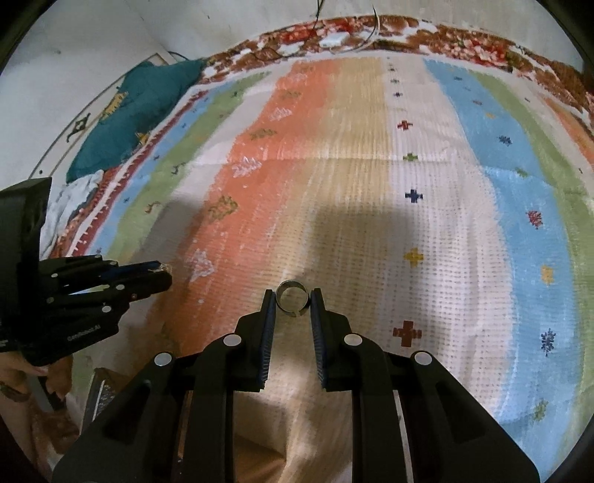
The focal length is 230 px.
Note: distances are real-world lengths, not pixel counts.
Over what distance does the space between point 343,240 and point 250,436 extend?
167 millimetres

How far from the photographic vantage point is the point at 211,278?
19.5 cm

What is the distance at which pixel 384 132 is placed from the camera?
23.4 cm

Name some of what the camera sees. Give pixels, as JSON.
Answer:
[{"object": "open silver ring", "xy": [293, 299]}]

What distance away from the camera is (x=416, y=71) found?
30.9 cm

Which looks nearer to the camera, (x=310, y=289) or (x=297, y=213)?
(x=310, y=289)

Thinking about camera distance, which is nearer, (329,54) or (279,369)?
(279,369)

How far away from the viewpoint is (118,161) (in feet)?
1.527

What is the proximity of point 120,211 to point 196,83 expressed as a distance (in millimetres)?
590

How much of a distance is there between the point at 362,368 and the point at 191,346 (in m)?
0.156

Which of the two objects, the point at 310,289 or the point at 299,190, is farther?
the point at 299,190

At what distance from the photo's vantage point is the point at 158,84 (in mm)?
566

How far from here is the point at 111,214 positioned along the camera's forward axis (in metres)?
0.341

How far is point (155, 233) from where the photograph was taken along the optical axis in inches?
10.00

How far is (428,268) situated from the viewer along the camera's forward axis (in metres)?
0.146

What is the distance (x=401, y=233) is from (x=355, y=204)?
49mm

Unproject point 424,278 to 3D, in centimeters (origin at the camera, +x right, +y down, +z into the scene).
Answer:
(9.2, 2.5, 14.4)

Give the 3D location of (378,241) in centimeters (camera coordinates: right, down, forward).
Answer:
(6.4, -0.2, 17.0)
